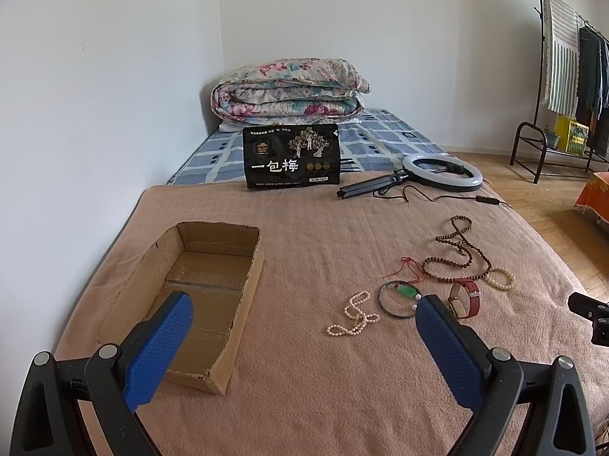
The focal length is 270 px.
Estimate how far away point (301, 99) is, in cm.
119.9
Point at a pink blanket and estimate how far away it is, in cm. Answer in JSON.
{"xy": [365, 410], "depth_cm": 23.7}
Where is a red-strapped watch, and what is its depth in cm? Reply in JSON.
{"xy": [470, 286], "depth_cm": 30.7}
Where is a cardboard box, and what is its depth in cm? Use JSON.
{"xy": [211, 260], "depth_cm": 44.6}
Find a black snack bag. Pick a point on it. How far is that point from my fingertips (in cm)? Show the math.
Where the fingertips would meet: at (301, 288), depth ≈ 13.1 cm
Black snack bag: at (282, 155), depth ≈ 64.6 cm
Forward = object depth - fingertip depth = 64.6 - 13.1 = 51.5 cm
Right of the fingertips ≈ -4.7 cm
Down from the fingertips ≈ -18.5 cm
Distance = √(forward² + right² + down²) = √(51.5² + (-4.7)² + (-18.5)²) = 54.9 cm
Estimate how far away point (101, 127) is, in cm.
46.6
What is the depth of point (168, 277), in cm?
40.7
